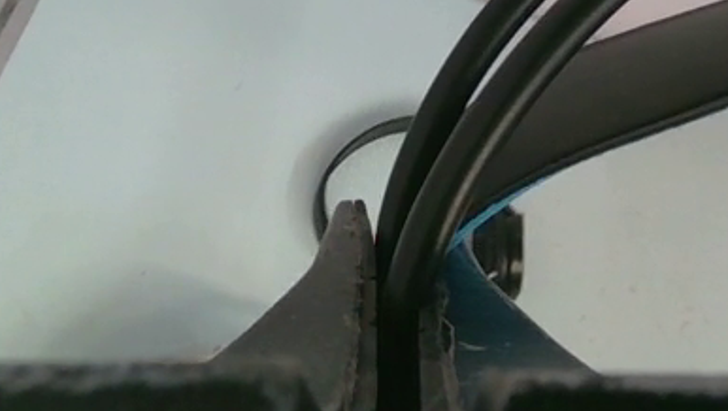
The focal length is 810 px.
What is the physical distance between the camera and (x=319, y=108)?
0.665 meters

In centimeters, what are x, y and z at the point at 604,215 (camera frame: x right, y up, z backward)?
(21.1, -0.8, -70.0)

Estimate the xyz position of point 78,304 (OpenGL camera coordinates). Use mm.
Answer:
(-188, -64, -558)

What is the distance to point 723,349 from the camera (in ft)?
2.230

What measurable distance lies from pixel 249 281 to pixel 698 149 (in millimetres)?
449

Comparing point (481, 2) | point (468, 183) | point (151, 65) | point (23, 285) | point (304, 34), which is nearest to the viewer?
point (468, 183)

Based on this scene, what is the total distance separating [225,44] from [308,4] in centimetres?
8.6

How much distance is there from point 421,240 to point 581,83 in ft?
0.134

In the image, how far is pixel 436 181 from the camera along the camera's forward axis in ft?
0.342

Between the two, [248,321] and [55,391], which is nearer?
[55,391]

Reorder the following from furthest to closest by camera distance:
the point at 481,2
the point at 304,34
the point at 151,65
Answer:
the point at 481,2
the point at 304,34
the point at 151,65

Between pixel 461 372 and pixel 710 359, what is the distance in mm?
667

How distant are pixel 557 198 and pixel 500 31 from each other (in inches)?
23.66

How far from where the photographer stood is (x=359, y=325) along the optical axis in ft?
0.306

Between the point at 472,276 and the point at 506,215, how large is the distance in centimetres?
50.1

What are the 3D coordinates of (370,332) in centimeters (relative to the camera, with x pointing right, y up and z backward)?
(0.1, -1.4, -9.4)

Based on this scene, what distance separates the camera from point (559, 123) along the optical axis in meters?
0.121

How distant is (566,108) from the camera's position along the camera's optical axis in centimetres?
12.2

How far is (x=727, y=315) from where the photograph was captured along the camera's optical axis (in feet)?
2.280

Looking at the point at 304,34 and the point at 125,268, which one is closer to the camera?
the point at 125,268

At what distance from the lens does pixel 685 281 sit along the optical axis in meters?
0.695

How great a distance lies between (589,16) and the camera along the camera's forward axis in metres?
0.101

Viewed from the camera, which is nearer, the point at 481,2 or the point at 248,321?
the point at 248,321
